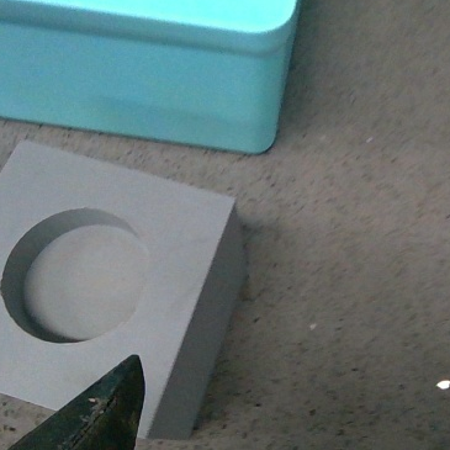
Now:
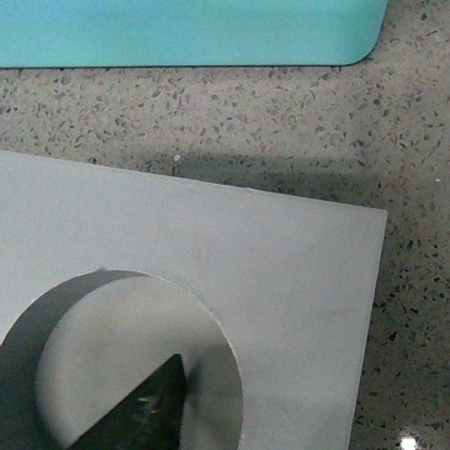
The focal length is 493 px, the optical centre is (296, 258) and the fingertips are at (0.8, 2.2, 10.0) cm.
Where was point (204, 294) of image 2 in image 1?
[137, 224]
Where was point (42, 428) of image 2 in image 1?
[24, 302]
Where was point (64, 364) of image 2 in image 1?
[48, 265]
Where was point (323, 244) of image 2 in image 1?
[202, 211]
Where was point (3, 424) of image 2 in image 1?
[11, 285]
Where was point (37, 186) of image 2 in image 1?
[59, 166]
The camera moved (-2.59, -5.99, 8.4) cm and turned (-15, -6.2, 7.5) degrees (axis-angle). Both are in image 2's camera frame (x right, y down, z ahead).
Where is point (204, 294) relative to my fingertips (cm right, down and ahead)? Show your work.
Same point in image 1: (137, 224)
Lens distortion: small
Corrected for the turn = (137, 224) rotated by (15, 6.2, -7.5) degrees = (176, 111)
Shift in y = 111 - 294 = -183 px
Pixels from centre = 111 - 258 = -147 px
Depth = (focal length · move down - pixels from centre · move ahead) / shift = (493 · (-5.99) - (-147) · 8.4) / (-183) = (-2953.07 - (-1234.8)) / (-183) = -1718.27 / (-183) = 9.4 cm
Right of the camera = (x - centre x) · depth / focal length = (204 - 296) · 9.4 / 493 = -1.8 cm
Down from the camera = (y - centre y) · depth / focal length = (294 - 258) · 9.4 / 493 = 0.7 cm
Offset = (right, down, depth) - fingertips = (-1.8, 0.7, 9.4) - (0.8, 2.2, 10.0) = (-2.6, -1.5, -0.6) cm
Would the fingertips close on that exact spot? maybe
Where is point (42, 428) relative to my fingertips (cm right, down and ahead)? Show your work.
Same point in image 1: (24, 302)
Lens distortion: small
Corrected for the turn = (24, 302) rotated by (15, 6.2, -7.5) degrees = (89, 204)
Shift in y = 204 - 428 = -224 px
Pixels from centre = 204 - 258 = -54 px
Depth = (focal length · move down - pixels from centre · move ahead) / shift = (493 · (-5.99) - (-54) · 8.4) / (-224) = (-2953.07 - (-453.6)) / (-224) = -2499.47 / (-224) = 11.2 cm
Right of the camera = (x - centre x) · depth / focal length = (42 - 296) · 11.2 / 493 = -5.8 cm
Down from the camera = (y - centre y) · depth / focal length = (428 - 258) · 11.2 / 493 = 3.9 cm
Offset = (right, down, depth) - fingertips = (-5.8, 3.9, 11.2) - (0.8, 2.2, 10.0) = (-6.6, 1.7, 1.2) cm
Would the fingertips close on that exact spot? no
